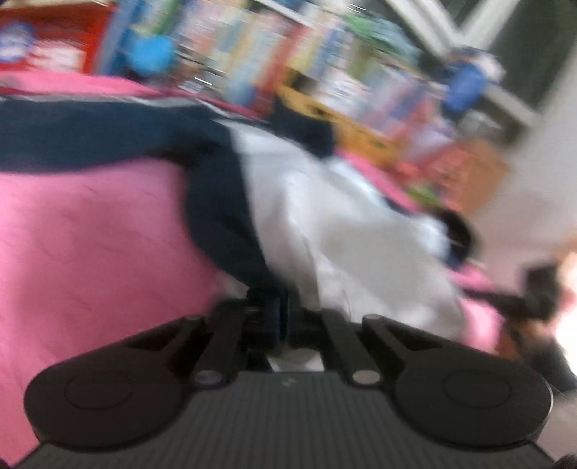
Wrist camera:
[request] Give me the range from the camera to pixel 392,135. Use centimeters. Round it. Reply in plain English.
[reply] Seen from the camera, pixel 392,135 lies at a depth of 77 centimeters.
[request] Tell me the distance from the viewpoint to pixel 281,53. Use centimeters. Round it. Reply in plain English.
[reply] The range from the camera to pixel 281,53 is 46 centimeters.
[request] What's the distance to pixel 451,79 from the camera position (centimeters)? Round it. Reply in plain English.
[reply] Along the camera's viewing axis, pixel 451,79 is 64 centimeters out.
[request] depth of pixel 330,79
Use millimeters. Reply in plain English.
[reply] Relative to the camera, pixel 330,79 sits at a depth of 531 millimeters.
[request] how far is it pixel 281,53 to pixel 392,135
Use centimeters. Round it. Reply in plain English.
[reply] In the real scene, pixel 281,53 and pixel 392,135 are separated by 47 centimeters, point to point.
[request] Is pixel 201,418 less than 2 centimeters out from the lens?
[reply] No.
